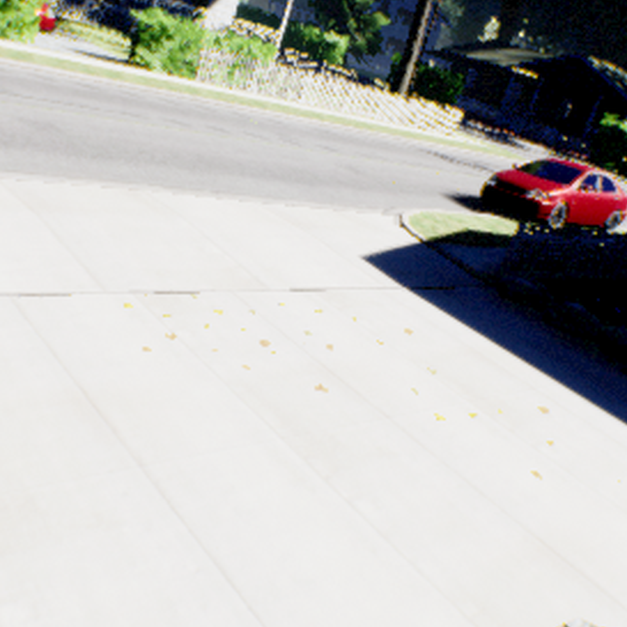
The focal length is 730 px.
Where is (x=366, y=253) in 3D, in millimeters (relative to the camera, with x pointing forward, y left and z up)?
(11213, -784, 947)

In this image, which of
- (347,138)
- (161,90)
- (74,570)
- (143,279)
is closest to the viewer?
(74,570)

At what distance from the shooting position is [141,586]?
399cm

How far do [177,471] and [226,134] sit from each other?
1349cm

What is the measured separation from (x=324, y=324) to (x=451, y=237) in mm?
6403

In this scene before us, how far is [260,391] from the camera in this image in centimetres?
634

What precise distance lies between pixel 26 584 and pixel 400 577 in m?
2.24

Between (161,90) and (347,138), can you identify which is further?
(347,138)

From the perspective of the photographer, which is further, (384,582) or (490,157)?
(490,157)

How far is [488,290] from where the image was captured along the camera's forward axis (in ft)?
38.1

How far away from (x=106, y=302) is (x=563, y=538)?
14.5 ft

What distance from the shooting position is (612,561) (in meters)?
5.71

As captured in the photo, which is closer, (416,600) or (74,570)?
(74,570)

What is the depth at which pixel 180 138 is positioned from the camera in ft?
49.5

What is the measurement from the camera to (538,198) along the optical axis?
1756 cm

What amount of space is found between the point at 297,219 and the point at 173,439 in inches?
277

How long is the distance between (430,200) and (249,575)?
46.5ft

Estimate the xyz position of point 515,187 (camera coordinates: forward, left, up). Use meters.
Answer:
(17.78, -4.84, 3.10)

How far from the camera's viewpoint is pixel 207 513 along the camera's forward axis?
4.70 metres

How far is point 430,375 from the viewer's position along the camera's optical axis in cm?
783

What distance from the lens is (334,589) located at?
4.47 meters

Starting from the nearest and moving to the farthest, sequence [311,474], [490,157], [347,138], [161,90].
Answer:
[311,474]
[161,90]
[347,138]
[490,157]

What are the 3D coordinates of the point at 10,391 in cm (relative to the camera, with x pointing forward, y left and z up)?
(517, 216, -54)
